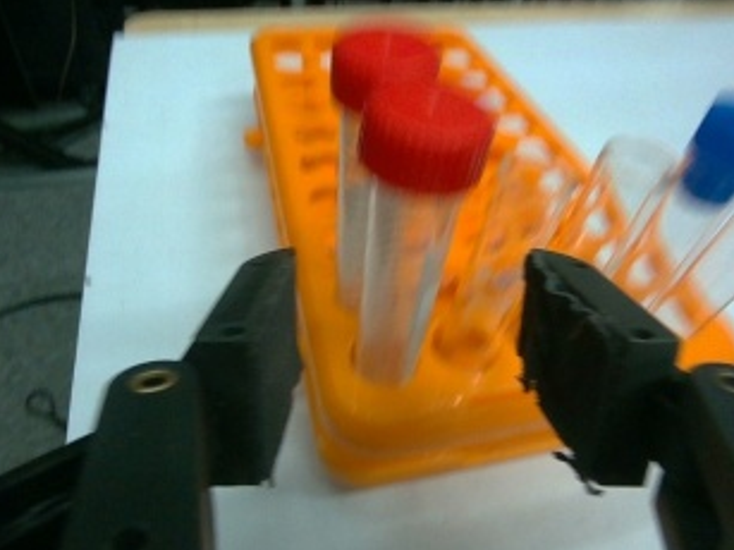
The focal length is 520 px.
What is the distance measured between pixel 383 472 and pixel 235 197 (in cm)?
16.1

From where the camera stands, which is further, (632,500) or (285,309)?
(632,500)

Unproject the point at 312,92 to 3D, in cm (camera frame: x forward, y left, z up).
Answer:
(23.9, 2.5, 8.4)

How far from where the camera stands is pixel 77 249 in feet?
3.562

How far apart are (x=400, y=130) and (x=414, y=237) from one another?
22 mm

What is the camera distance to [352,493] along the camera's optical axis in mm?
160

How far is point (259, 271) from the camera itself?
9.7 cm

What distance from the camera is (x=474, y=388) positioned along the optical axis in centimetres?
13.2

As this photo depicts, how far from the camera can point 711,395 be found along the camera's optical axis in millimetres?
62

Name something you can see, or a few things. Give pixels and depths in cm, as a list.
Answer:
- orange rack (476, 426): 13.3 cm

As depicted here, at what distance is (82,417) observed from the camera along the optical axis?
0.563 feet

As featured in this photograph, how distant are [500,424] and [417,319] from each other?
41 mm

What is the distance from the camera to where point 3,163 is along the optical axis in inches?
49.78

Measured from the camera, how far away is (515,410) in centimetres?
13.3

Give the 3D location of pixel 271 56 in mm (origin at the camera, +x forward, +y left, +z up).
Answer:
(259, 48, 110)

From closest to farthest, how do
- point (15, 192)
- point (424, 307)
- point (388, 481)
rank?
point (424, 307) → point (388, 481) → point (15, 192)

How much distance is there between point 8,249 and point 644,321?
1273mm

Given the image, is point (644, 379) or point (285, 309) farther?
point (285, 309)
